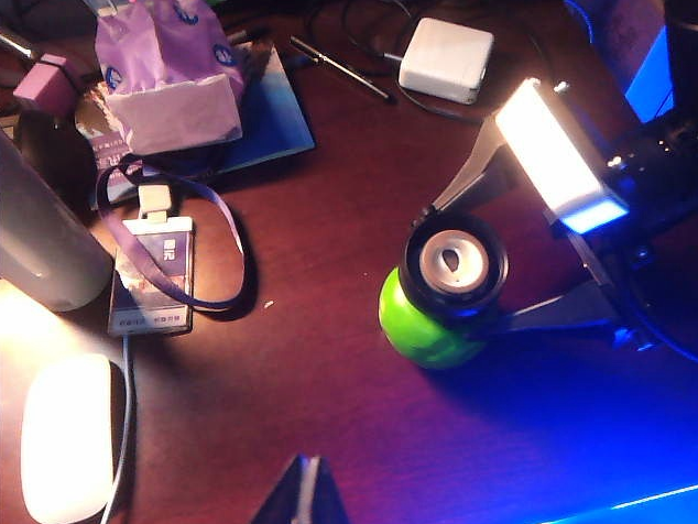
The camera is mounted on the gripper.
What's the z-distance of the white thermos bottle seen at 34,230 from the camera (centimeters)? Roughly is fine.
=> 33cm.
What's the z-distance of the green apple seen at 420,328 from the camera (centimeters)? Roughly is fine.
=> 31cm.
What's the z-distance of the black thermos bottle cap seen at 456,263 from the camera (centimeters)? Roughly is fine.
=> 30cm.
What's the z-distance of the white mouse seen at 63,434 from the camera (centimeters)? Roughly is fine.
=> 34cm.
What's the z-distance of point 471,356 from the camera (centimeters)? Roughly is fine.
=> 33cm.
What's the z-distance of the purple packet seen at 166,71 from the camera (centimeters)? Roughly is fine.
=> 40cm.
